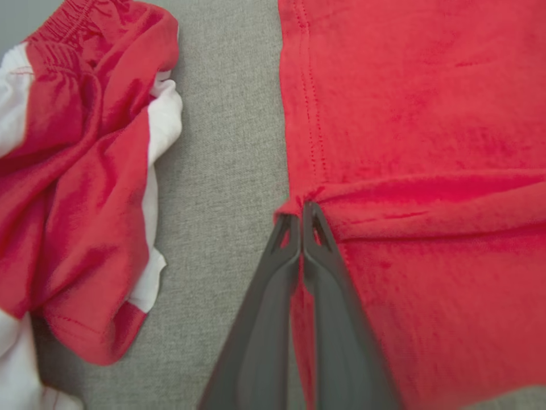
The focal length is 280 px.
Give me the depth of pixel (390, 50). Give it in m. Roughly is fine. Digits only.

0.13

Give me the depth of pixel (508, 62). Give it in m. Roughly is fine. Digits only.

0.11

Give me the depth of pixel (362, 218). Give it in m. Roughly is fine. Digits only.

0.11

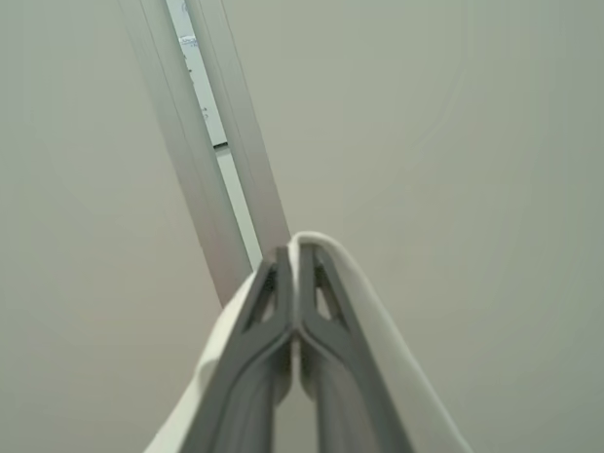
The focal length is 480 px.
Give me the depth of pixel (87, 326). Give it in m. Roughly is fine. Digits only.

0.47

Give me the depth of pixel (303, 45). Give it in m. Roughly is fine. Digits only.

0.42

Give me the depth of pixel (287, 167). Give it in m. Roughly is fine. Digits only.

0.44

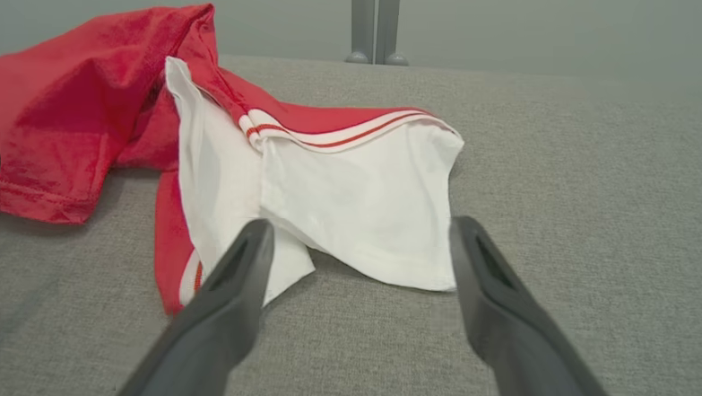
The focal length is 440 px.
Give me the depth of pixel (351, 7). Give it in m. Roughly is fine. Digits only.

0.70

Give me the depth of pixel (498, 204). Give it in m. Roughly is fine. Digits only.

0.29

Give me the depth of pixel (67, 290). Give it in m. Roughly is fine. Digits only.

0.24

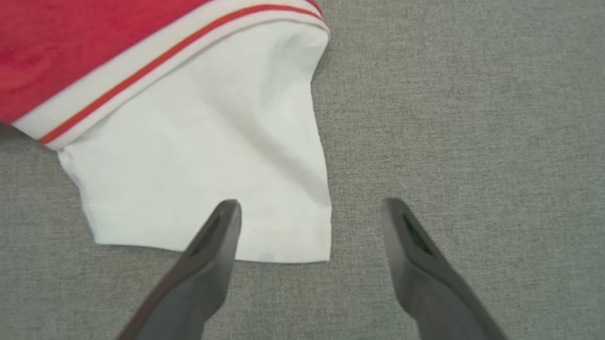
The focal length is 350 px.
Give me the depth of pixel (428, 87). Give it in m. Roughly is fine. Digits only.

0.18

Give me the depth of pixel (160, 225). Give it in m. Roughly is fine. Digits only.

0.15

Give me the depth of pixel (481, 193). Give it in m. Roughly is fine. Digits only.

0.17

